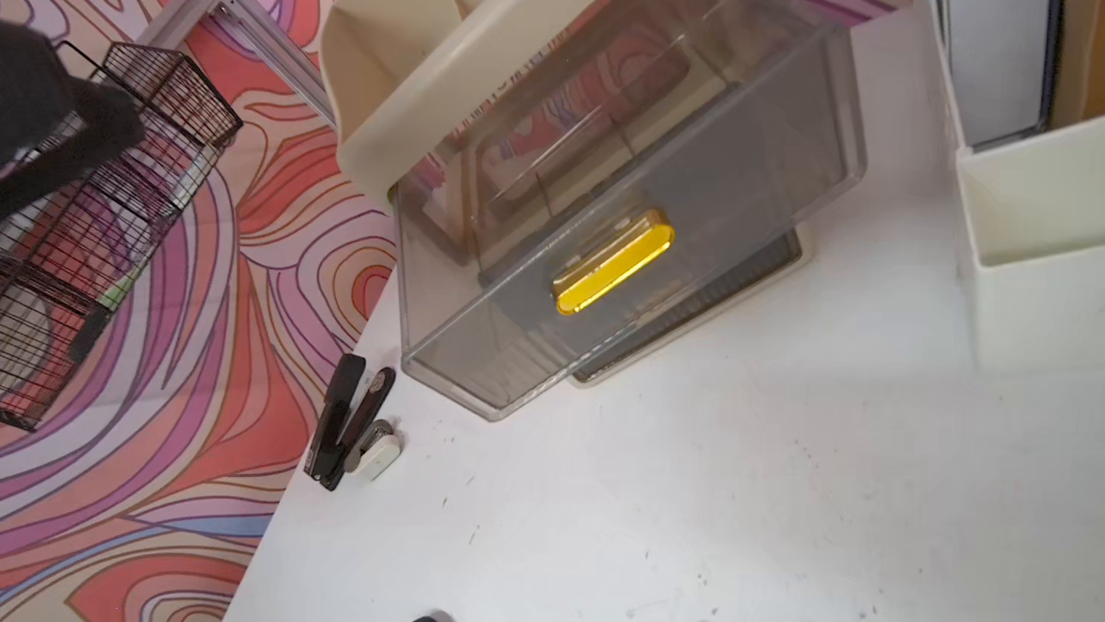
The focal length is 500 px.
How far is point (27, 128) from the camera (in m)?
0.114
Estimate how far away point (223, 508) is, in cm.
66.7
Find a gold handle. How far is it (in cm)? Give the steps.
Pixel: (648, 237)
Opposite edges: (557, 303), (666, 223)
Size in the image = √((666 − 557)² + (303 − 223)²) = 135 px
Actual size ≈ 5.2 cm
Depth = focal length × actual size / size in the image = 500 × 5.2 / 135 = 19.3 cm
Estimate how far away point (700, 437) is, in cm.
36.4
